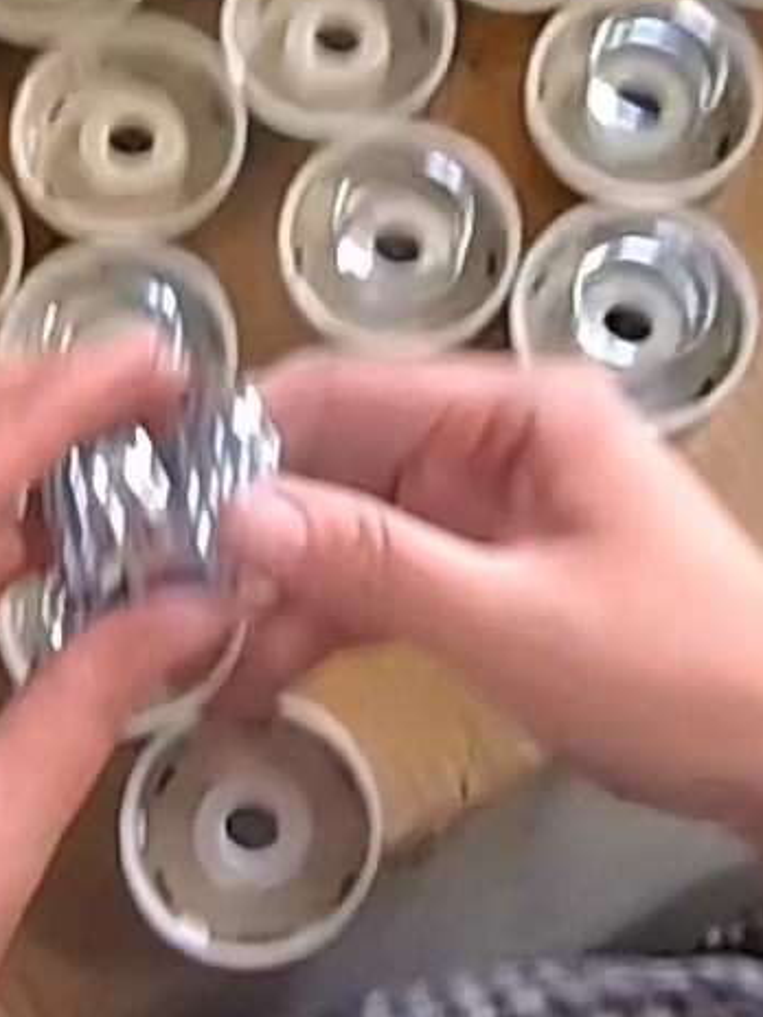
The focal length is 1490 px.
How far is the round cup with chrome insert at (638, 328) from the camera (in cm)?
43.0
